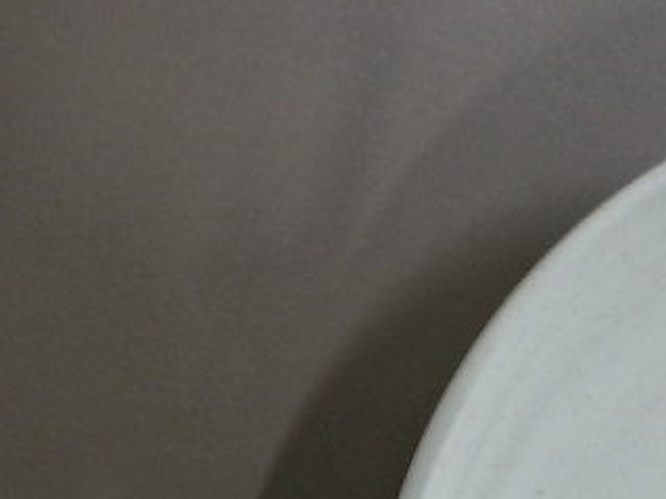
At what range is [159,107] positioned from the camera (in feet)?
0.52

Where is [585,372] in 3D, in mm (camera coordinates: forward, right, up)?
(177, 45, -22)

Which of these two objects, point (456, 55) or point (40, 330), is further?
point (456, 55)

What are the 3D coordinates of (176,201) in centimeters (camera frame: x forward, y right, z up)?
(16.1, -2.6, 0.8)

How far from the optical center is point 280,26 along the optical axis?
0.546 feet

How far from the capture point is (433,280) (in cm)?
17.7

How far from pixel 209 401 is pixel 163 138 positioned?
0.146ft

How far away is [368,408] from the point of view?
0.565ft

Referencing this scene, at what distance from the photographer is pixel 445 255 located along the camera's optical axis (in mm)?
178

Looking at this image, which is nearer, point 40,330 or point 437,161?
point 40,330

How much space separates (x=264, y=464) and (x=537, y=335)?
52mm

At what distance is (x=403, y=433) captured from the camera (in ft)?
0.57

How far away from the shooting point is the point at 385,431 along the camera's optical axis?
0.569ft

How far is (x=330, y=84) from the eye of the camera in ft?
0.56

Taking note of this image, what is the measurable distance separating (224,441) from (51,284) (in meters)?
0.04

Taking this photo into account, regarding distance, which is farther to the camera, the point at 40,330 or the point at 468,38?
the point at 468,38

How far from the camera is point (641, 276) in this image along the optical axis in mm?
177

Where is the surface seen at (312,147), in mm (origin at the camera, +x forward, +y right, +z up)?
(169, -4, 18)

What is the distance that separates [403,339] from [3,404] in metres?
0.07

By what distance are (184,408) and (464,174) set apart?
6.5 centimetres
